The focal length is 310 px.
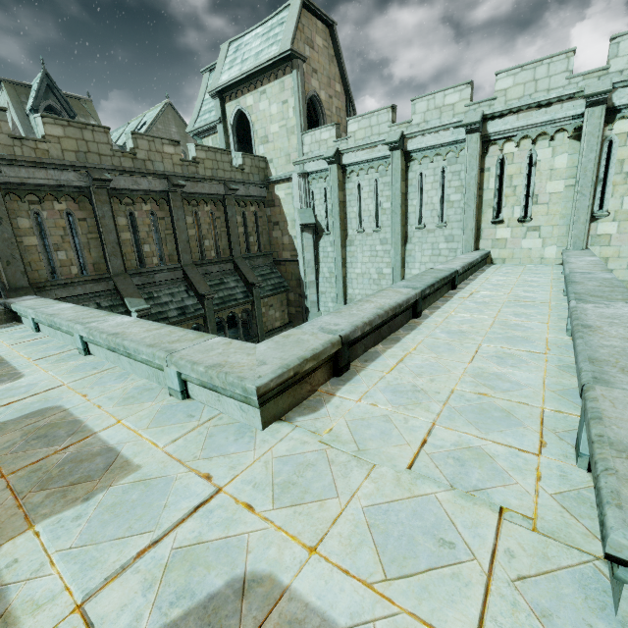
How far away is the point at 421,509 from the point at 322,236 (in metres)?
17.3

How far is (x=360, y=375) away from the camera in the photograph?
167 inches

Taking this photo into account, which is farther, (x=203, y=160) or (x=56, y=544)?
(x=203, y=160)

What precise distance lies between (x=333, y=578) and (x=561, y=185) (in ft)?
48.6

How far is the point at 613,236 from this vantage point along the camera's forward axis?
11148mm

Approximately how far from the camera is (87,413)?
3.82m

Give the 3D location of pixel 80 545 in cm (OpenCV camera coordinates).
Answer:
(-157, 156, 212)

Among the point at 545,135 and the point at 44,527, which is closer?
the point at 44,527

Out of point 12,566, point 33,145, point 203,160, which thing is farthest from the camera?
point 203,160

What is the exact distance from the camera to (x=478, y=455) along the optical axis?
106 inches

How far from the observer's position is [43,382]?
479 cm

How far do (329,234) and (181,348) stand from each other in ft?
49.4

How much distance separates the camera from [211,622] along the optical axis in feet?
5.44

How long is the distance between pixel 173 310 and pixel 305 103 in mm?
13149

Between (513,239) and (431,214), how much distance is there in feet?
11.8

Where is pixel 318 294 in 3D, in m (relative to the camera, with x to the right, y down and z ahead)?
(0.27, -1.17, 19.27)

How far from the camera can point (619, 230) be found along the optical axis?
1103cm

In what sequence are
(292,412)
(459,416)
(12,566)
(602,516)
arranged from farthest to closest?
(292,412) → (459,416) → (12,566) → (602,516)

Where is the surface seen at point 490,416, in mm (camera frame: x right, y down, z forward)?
(1786, 1040, 3184)

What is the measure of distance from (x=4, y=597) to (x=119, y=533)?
592 mm

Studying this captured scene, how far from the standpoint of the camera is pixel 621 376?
2.64m

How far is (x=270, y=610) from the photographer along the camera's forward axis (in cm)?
168
